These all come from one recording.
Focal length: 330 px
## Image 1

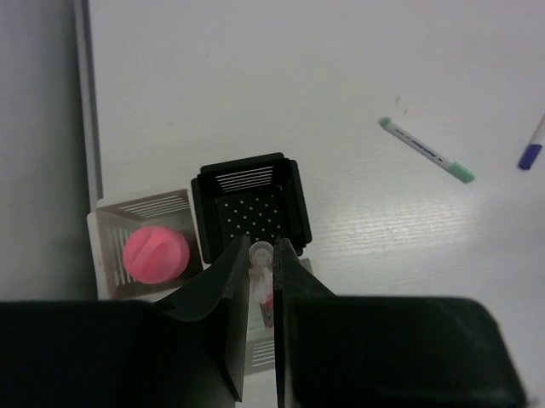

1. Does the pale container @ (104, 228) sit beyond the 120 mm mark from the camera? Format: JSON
{"result": true}
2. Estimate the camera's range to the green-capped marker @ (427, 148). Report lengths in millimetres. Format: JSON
{"result_mm": 381}
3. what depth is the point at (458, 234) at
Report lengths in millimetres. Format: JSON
{"result_mm": 373}
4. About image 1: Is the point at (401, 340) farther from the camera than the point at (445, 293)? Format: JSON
{"result": false}
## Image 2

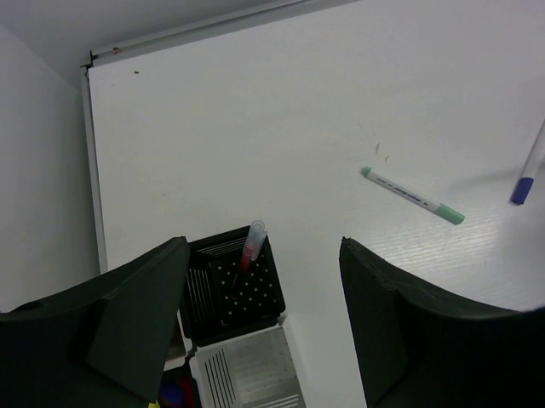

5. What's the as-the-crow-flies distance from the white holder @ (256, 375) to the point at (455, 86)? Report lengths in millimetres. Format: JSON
{"result_mm": 417}
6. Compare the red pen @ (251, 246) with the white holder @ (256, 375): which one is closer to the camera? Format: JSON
{"result": "red pen"}
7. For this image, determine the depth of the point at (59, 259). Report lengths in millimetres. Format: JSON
{"result_mm": 450}
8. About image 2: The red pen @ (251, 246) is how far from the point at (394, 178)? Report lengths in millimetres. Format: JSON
{"result_mm": 207}
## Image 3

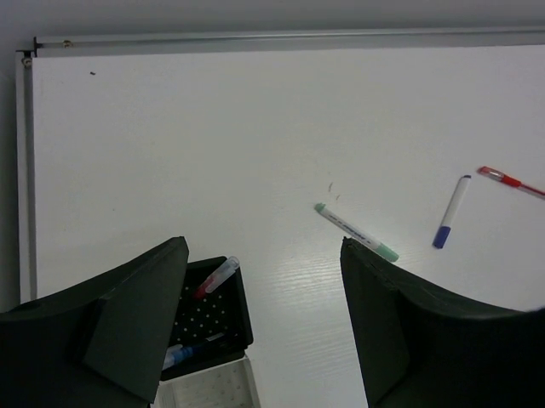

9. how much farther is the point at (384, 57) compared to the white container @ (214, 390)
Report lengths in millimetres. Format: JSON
{"result_mm": 170}
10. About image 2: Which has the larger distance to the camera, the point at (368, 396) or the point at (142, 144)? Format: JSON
{"result": "point at (142, 144)"}
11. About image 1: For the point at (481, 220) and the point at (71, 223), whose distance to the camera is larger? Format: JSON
{"result": "point at (71, 223)"}
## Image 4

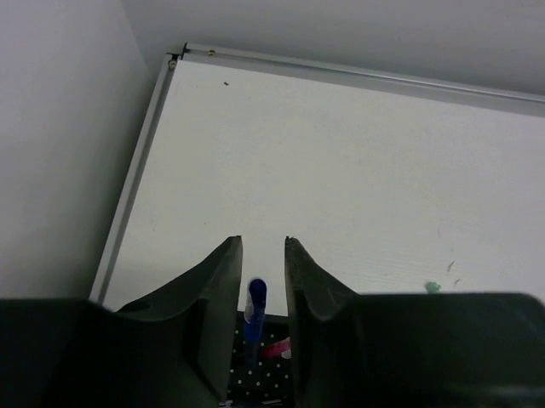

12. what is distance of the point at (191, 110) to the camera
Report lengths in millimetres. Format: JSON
{"result_mm": 404}
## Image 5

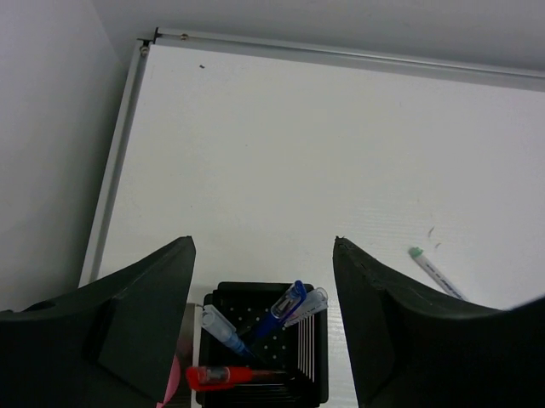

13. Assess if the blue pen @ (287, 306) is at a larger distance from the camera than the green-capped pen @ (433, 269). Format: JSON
{"result": false}
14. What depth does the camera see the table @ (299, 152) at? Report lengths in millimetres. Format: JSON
{"result_mm": 391}
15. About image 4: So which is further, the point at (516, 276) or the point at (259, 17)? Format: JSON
{"result": "point at (259, 17)"}
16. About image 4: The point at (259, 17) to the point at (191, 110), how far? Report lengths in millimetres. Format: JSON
{"result_mm": 156}
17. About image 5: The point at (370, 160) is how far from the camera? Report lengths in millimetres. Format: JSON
{"result_mm": 396}
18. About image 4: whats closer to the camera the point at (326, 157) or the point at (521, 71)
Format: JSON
{"result": "point at (326, 157)"}
